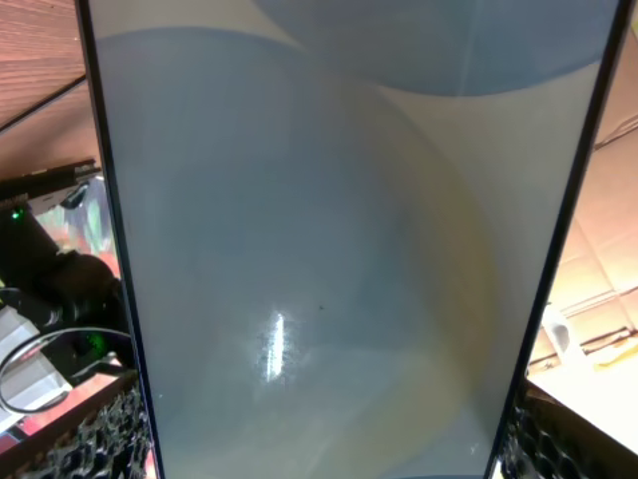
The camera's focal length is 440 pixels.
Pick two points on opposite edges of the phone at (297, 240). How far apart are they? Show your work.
Real span ≈ 7.6 cm
Endpoints: (117, 240), (562, 240)
Span in pixels = 562 − 117 = 445 px
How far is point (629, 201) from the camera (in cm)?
81.8
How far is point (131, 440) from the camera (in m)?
0.08
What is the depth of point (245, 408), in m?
0.09
